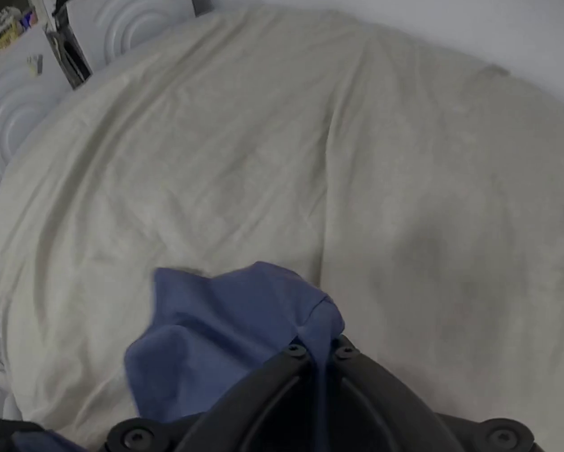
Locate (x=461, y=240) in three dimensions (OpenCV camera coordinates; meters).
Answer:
(0.173, 0.014, 0.205)

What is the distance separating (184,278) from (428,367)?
221 mm

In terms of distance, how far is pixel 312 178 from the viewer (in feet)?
0.867

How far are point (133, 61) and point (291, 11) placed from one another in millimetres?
521

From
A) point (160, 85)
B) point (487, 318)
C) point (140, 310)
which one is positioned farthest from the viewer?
point (160, 85)

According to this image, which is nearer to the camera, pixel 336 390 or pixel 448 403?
pixel 336 390

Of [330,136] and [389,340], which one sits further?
[330,136]

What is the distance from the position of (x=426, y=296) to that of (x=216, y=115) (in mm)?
355

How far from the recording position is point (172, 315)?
0.672 feet

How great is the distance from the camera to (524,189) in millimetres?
218

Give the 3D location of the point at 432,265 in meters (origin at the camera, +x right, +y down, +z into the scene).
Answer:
(0.134, 0.036, 0.200)

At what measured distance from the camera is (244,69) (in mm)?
418

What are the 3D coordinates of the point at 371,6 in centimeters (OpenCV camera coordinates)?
(25.2, -69.8, 57.1)

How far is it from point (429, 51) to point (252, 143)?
48.1 cm

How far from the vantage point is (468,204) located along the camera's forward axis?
22.2 centimetres

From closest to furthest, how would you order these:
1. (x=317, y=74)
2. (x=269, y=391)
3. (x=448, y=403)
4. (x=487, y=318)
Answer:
(x=269, y=391), (x=448, y=403), (x=487, y=318), (x=317, y=74)

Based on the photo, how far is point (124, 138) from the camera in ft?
1.206

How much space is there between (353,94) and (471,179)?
0.682ft

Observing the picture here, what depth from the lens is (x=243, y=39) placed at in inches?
20.36

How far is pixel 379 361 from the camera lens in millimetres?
172

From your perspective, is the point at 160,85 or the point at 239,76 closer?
the point at 239,76

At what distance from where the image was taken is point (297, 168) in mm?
274

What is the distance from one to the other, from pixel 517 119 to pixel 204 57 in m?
0.647
